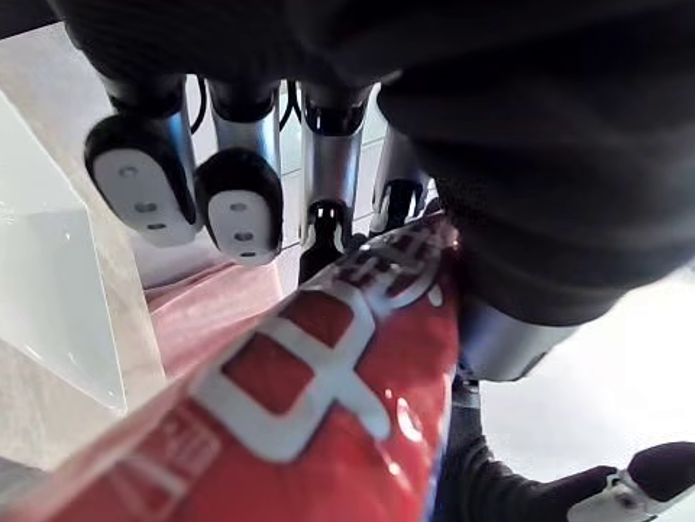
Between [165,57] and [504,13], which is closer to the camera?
[504,13]

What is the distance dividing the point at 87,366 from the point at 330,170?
14.48 inches

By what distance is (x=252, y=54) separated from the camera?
6.8 cm

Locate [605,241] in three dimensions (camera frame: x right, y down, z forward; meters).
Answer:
(0.038, -0.003, 0.068)

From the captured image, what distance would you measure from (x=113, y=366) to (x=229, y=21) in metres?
0.411

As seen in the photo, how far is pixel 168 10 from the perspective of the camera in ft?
0.194

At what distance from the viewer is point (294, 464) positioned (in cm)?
5.2

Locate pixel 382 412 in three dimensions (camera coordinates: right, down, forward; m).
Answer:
(0.005, 0.023, 0.066)

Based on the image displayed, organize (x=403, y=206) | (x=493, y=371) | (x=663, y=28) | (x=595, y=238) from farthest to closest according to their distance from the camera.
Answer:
(x=403, y=206)
(x=493, y=371)
(x=595, y=238)
(x=663, y=28)

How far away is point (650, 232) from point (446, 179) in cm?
2.9

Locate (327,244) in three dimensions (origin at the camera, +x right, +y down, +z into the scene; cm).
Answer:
(-0.7, -0.5, 14.1)

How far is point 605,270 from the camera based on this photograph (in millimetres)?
73

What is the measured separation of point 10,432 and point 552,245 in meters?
0.259

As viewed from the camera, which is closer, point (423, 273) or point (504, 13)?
point (504, 13)

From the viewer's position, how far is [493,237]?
0.077 metres

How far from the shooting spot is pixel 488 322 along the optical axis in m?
0.100

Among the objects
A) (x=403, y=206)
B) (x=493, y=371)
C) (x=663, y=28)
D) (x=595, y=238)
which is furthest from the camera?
(x=403, y=206)

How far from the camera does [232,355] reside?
0.066m

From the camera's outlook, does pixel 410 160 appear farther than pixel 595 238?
Yes

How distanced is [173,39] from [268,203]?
0.049 meters

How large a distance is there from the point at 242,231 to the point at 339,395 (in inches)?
2.57

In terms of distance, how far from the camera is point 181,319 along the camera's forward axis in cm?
84.5

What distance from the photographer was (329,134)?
0.362ft
